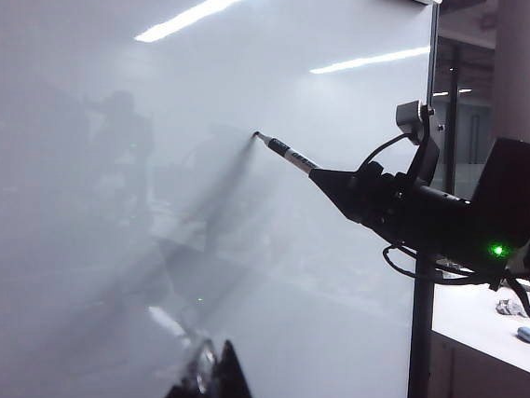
> Please report the left/right offset of the whiteboard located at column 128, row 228 from the gripper. No need to be exact.
left 0.13 meters
> Is the gripper going to be short of the whiteboard even after moving 0.2 meters in the direction it points? Reply YES or NO.
YES
